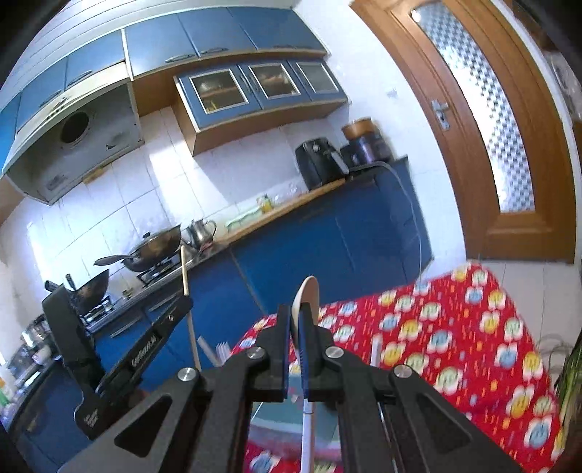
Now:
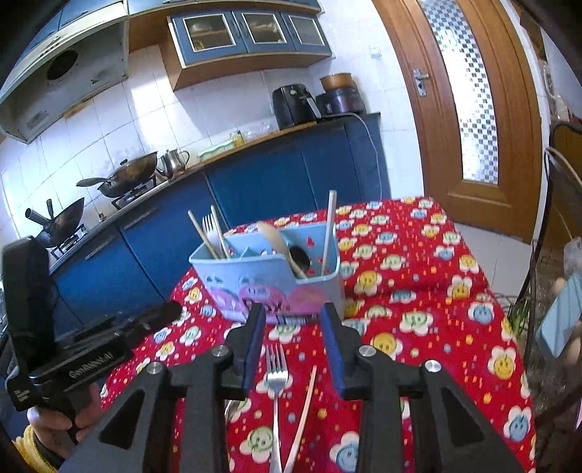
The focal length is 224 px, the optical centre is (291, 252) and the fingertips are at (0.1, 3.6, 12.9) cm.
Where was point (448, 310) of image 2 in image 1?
[504, 439]
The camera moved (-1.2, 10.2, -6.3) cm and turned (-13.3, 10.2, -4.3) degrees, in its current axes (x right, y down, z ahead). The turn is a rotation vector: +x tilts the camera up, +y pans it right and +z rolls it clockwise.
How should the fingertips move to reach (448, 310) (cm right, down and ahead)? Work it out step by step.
Same point in image 1: (504, 439)
Lens distortion: too large to triangulate
Depth by eye ≈ 20.9 cm
Right of the camera ≈ 18.5 cm
Down from the camera ≈ 6.8 cm
From the fingertips = (right, down, depth) - fingertips = (18.5, 6.8, 20.9) - (0.1, 3.6, 12.9) = (18.4, 3.2, 8.0) cm
Would the fingertips close on that exact spot? no
